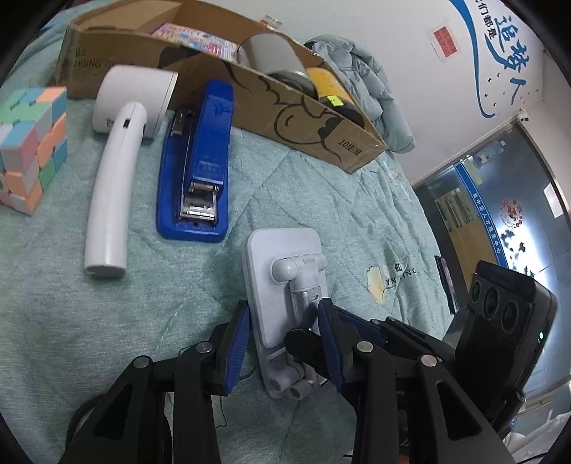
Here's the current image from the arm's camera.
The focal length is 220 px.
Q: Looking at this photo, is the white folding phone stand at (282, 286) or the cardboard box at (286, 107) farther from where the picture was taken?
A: the cardboard box
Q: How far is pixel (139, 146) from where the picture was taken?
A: 10.6 centimeters
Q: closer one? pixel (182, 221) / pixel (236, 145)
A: pixel (182, 221)
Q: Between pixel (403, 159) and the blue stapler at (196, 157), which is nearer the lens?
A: the blue stapler at (196, 157)
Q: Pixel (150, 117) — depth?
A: 11.4 centimeters
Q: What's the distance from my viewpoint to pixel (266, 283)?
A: 12.4 centimeters
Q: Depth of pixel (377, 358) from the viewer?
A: 6.8 centimeters
